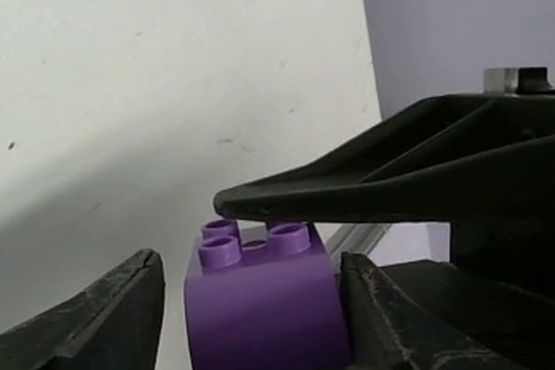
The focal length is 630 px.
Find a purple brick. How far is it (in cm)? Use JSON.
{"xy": [263, 316], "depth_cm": 12.7}
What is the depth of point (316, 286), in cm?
13.0
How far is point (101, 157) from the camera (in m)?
0.34
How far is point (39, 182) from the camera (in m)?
0.31
